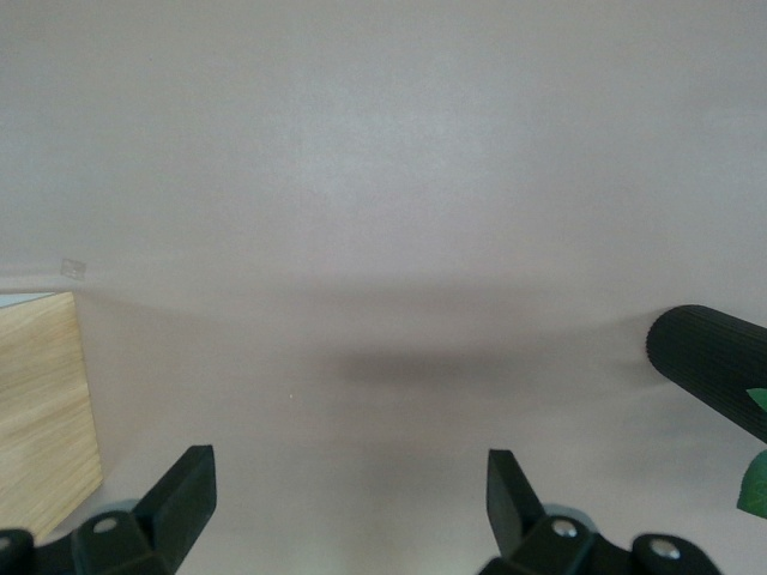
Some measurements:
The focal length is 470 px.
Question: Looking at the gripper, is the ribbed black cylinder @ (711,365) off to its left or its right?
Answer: Right

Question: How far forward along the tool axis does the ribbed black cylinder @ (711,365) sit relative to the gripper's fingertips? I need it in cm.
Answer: ~26.8 cm

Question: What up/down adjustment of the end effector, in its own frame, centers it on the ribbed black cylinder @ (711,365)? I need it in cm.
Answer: Down: 4.5 cm

